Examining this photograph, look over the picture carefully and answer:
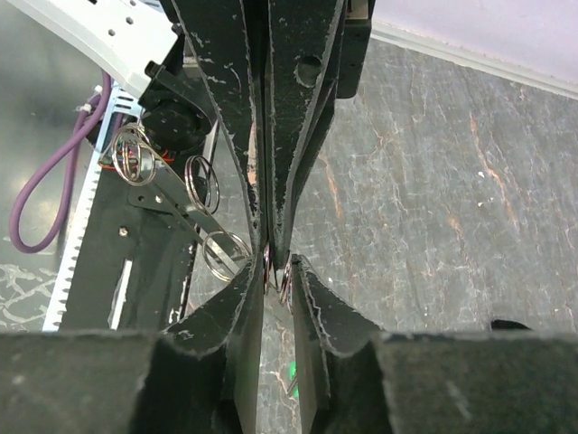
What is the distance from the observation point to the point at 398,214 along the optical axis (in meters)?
0.52

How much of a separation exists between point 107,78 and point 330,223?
31.4 cm

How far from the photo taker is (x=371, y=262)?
0.49m

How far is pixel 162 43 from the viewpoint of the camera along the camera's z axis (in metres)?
0.32

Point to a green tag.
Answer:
(292, 368)

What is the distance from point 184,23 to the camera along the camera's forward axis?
108mm

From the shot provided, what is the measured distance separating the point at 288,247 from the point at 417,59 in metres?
0.54

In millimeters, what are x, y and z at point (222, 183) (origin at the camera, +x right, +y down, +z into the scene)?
(-79, -40, 463)

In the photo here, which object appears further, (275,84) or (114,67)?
(114,67)

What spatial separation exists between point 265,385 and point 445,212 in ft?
1.07

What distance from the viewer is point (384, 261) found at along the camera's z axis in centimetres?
49.2

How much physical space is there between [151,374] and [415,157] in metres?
0.56

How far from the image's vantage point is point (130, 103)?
45.7cm

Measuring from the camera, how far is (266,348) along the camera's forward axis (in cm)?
42.6

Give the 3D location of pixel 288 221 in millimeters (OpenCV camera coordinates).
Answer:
(0, 2, 148)

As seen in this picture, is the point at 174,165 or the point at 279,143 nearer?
the point at 279,143

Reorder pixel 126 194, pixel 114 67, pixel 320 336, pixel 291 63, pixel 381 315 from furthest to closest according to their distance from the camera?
pixel 381 315
pixel 126 194
pixel 114 67
pixel 291 63
pixel 320 336

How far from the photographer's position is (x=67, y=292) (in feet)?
1.26
